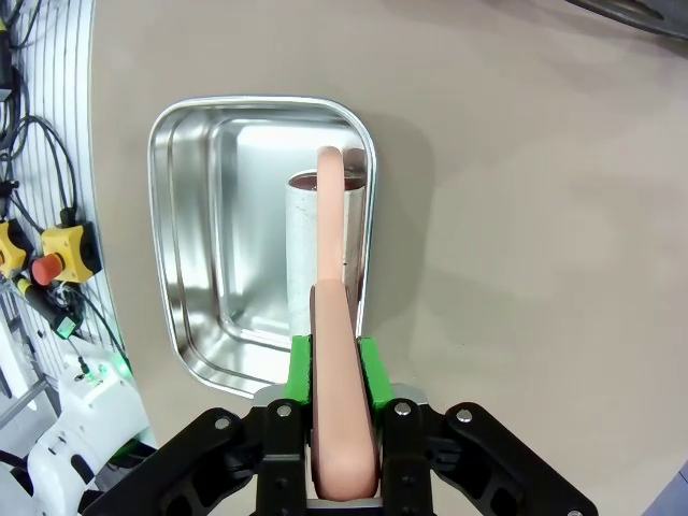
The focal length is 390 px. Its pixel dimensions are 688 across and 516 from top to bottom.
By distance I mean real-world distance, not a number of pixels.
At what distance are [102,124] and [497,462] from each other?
0.33 m

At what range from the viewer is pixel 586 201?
0.653 feet

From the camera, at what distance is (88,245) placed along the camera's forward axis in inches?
18.96

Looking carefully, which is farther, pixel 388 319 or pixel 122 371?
pixel 122 371

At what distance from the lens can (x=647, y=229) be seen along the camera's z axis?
0.633 ft

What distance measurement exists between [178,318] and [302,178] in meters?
0.13

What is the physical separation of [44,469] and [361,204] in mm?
613

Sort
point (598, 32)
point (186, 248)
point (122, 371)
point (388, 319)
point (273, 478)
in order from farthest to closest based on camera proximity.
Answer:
point (122, 371), point (388, 319), point (186, 248), point (598, 32), point (273, 478)

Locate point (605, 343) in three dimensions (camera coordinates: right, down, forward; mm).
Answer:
(182, 56, 227)

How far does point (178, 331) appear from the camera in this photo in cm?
24.1

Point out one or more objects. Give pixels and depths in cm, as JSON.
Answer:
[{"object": "steel pan", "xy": [195, 238], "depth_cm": 24.5}, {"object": "white roller", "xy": [303, 259], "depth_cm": 20.2}]

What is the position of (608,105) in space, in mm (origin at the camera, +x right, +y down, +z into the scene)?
(151, -91, 174)

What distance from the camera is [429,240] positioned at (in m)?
0.23

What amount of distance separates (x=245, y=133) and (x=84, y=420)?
567 mm

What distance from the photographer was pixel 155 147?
0.19 meters

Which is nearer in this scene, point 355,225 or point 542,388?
point 355,225

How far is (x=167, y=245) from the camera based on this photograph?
0.720 ft

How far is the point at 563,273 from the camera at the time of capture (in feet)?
0.72
